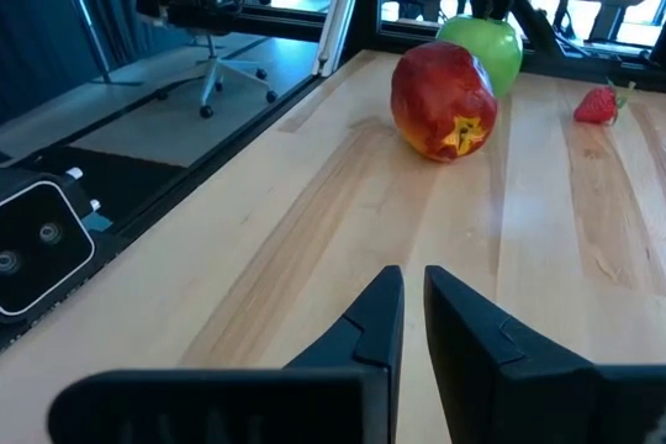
Operator: Exceeds 5 inches in width: the red apple near column 444, row 106? Return a boolean.
Robot: False
Operator: distance camera the red apple near column 444, row 106
Measure in inches. Just the number.
Robot: 10.3
Operator: Depth reading at the green apple near column 489, row 37? Measure in inches. Just the number.
Robot: 13.6
